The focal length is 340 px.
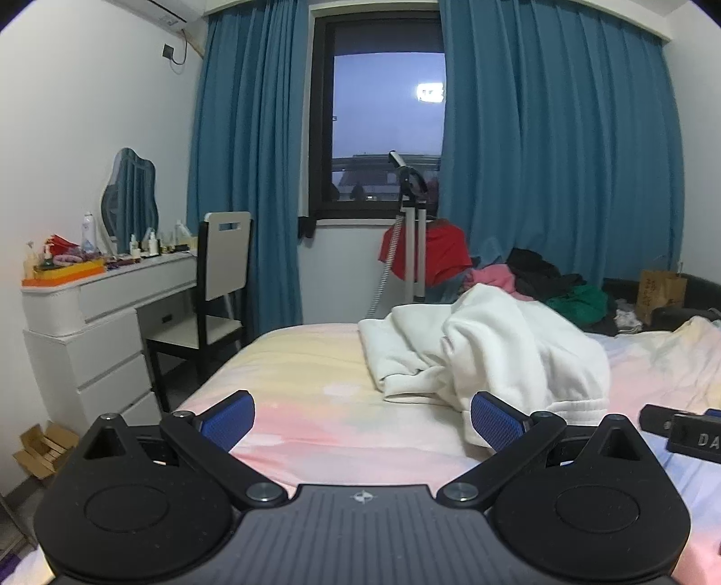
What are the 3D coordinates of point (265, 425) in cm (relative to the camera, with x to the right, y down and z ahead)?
(-13.3, 16.0, 43.2)

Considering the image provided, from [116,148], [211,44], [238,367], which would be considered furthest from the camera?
[211,44]

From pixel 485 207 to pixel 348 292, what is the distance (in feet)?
3.126

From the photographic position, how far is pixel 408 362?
54.6cm

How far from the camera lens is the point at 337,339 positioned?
2.333 ft

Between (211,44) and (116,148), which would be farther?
(211,44)

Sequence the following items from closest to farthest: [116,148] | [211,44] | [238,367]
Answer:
[238,367]
[116,148]
[211,44]

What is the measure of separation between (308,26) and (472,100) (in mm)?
1204

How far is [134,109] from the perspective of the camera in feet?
4.564

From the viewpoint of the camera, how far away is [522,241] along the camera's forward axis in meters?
1.706

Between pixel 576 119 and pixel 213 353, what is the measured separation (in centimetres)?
229.8

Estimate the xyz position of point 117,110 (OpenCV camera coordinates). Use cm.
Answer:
(-137.6, -112.5, 127.4)

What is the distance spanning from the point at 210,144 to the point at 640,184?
279.5 cm

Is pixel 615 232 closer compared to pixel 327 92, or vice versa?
pixel 615 232

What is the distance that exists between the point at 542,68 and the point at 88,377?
2.634m

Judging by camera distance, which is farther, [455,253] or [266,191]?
[266,191]

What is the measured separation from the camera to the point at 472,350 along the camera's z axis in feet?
1.227

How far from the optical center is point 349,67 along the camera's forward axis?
1852 millimetres

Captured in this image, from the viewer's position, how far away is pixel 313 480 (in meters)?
0.331

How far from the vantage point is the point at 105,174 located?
1.321 metres

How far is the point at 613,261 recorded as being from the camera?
5.218 feet

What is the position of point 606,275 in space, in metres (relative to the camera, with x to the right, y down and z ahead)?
(1.452, -0.201, 1.619)

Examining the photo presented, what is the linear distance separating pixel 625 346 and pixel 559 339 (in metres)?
0.428
